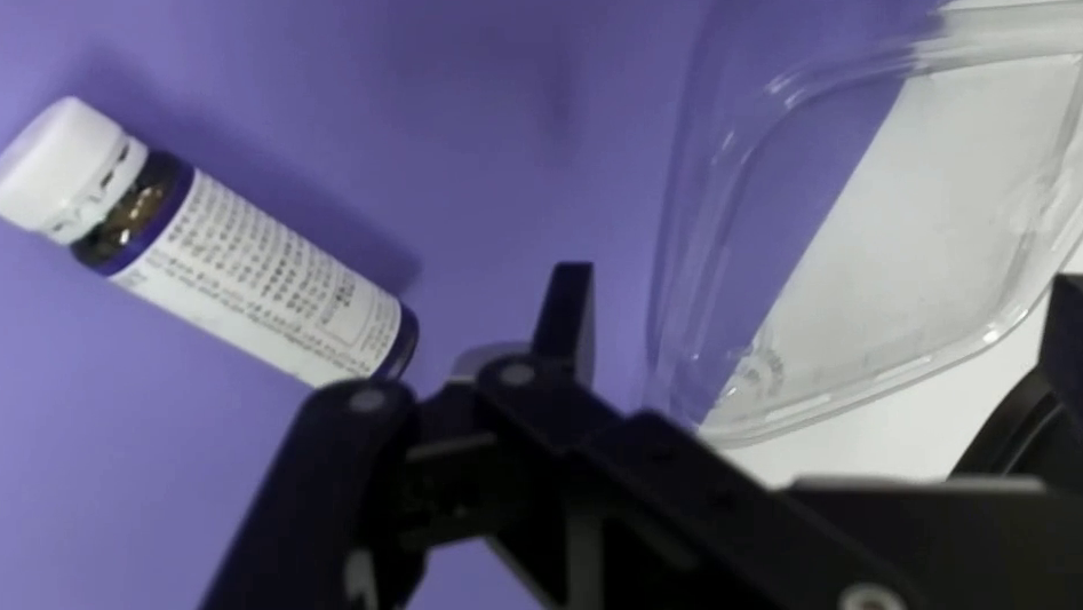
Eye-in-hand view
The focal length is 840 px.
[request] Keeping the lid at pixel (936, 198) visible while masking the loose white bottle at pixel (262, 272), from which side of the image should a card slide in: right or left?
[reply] Left
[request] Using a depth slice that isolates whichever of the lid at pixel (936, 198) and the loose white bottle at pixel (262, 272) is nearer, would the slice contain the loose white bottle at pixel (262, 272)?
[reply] Yes
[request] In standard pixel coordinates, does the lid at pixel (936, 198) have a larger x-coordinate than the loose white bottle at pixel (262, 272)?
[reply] Yes
